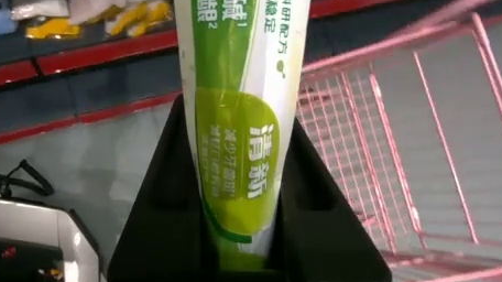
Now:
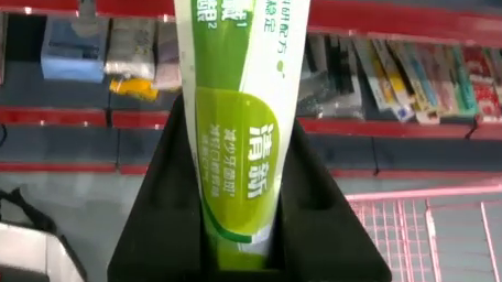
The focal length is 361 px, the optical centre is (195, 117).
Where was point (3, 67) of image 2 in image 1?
out of view
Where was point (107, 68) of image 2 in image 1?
[16, 16]
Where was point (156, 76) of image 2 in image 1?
[71, 11]
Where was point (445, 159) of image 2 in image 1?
[397, 27]
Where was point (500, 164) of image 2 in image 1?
hidden
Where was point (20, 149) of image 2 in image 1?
out of view
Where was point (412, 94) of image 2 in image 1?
out of view
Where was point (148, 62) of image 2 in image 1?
out of view
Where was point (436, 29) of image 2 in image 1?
out of view
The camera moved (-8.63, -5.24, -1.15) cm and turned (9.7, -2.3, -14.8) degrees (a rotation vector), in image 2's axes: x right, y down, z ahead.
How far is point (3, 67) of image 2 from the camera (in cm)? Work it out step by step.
Same point in image 1: out of view, so can't triangulate
Depth ≈ 70.8 cm
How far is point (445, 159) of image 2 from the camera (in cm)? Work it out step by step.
Same point in image 1: (397, 27)
Lens distortion: small
Without the rotation = (397, 27) rotated by (-9.7, 2.3, 14.8) degrees = (422, 144)
Disparity in x = 422 - 445 = -23 px
Pixels from centre = 422 - 195 = 227 px
Depth = (focal length × move right - pixels from centre × move ahead) / disparity = (361 × (-8.63) - 227 × (-1.15)) / (-23) = (-3115.43 - (-261.05)) / (-23) = -2854.38 / (-23) = 124.1 cm
